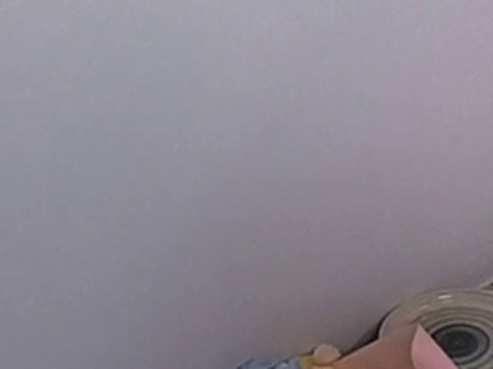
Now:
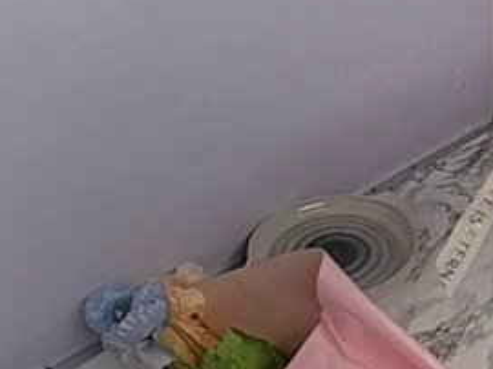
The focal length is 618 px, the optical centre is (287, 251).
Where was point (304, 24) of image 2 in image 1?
[437, 131]
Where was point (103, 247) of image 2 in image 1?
[249, 325]
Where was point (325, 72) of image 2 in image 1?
[455, 175]
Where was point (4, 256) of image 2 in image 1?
[160, 326]
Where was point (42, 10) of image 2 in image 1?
[210, 111]
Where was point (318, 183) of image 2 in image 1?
[444, 277]
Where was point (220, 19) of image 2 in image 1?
[364, 125]
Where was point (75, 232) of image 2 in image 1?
[226, 310]
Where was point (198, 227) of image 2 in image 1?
[334, 312]
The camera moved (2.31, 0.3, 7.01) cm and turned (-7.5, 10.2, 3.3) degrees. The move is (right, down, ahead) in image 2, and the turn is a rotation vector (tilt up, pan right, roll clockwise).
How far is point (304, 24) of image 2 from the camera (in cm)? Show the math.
Same point in image 1: (437, 131)
Lens distortion: too large to triangulate
Depth by eye ≈ 63.9 cm
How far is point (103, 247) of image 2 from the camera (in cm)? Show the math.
Same point in image 1: (249, 325)
Lens distortion: too large to triangulate
Depth by eye ≈ 60.6 cm
